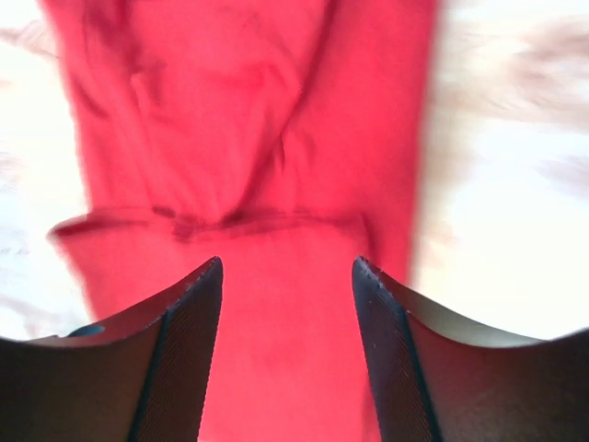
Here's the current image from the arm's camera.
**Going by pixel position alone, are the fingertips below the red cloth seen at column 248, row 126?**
Yes.

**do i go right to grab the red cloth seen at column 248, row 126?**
No.

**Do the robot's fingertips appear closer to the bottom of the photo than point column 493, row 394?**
No.

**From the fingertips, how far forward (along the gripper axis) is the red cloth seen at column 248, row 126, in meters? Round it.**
Around 0.09 meters.

